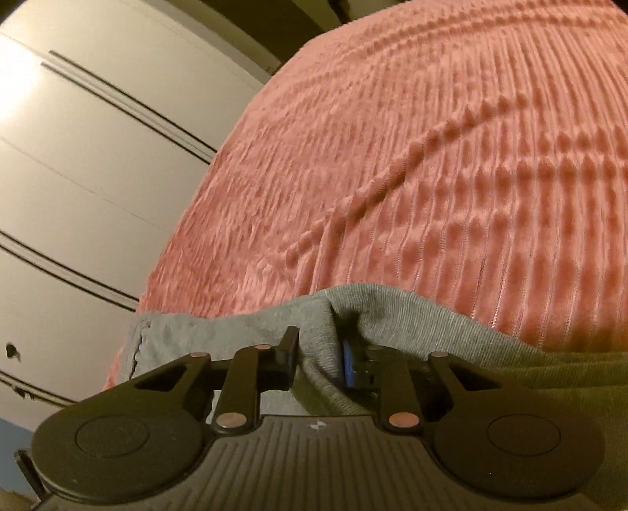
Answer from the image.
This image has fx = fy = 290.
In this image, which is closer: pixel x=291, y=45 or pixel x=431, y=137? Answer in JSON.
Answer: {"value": "pixel x=431, y=137"}
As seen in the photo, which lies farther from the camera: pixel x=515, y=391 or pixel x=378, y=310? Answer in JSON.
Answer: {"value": "pixel x=378, y=310"}
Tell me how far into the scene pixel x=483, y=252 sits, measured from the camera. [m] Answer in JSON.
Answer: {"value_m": 0.131}
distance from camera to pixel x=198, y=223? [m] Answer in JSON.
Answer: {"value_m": 0.449}
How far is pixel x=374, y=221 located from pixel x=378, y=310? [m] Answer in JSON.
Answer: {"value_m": 0.081}
